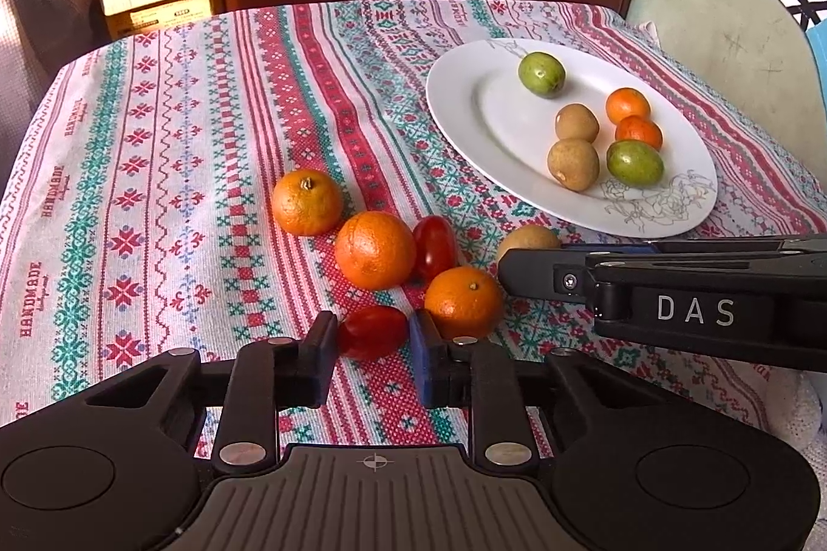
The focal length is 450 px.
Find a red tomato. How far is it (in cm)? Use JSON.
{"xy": [371, 331], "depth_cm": 15.6}
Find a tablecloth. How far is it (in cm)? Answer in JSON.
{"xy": [146, 158], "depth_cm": 23.1}
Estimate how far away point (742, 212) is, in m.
0.234
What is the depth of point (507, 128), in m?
0.263
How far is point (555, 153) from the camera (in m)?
0.220
